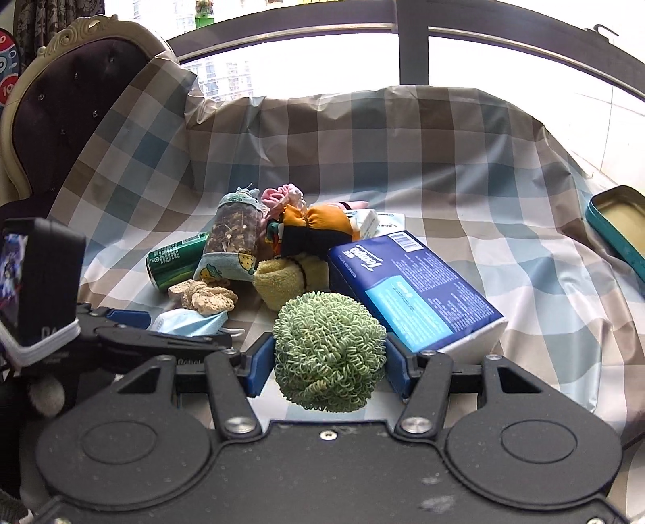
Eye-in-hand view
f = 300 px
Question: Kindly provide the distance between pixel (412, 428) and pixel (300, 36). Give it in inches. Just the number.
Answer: 35

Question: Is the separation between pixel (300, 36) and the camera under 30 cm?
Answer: no

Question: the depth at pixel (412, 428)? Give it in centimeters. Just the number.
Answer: 5

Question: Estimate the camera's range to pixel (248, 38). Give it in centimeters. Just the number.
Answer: 62

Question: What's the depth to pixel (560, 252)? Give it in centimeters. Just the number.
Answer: 35

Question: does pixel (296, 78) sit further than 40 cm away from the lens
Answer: yes

